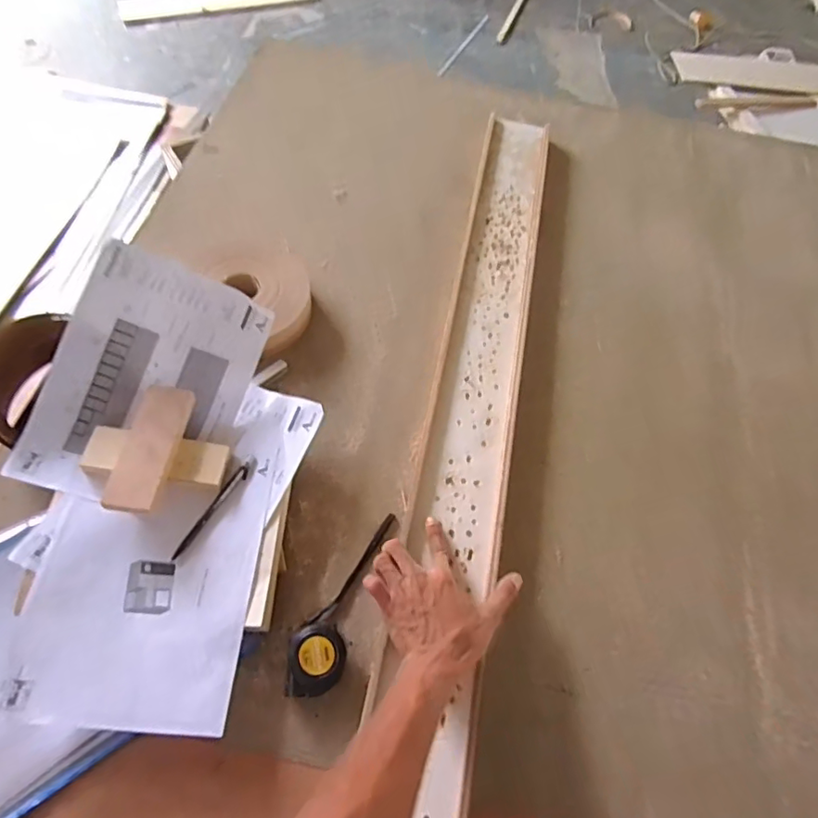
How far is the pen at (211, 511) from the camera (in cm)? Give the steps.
Edge pixels: (253, 460), (171, 557)
Physical size across the view ~ 14.0 cm
Size in the image = sqrt((253 - 171)**2 + (557 - 460)**2) = 127 px
Focal length ~ 560 px
Depth = focal length * physical size / size in the image = 560 * 14.0 / 127 = 61.7 cm
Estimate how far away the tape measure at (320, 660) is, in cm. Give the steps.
Edge pixels: (315, 623), (315, 697)
Physical size across the view ~ 7.3 cm
Size in the image = 697 - 623 = 74 px
Depth = focal length * physical size / size in the image = 560 * 7.3 / 74 = 55.2 cm
